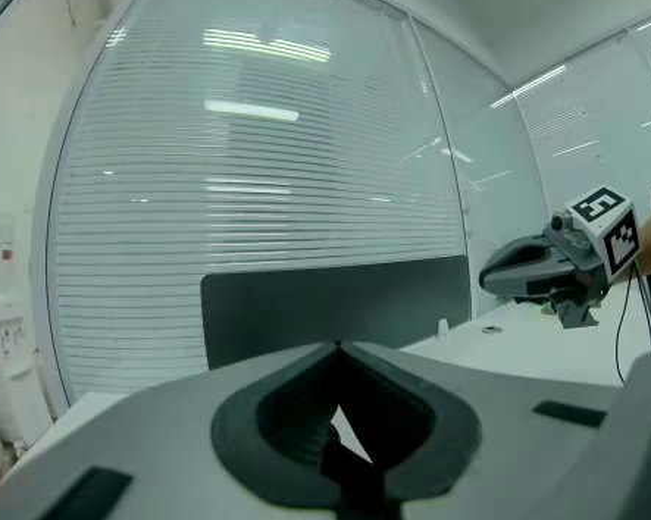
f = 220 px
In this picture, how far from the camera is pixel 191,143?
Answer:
42.0 cm
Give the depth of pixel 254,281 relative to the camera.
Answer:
44.1 cm
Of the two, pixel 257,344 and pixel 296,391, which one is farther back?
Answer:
pixel 257,344
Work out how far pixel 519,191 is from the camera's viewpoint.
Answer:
101.9 cm
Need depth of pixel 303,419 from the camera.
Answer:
8.1 cm
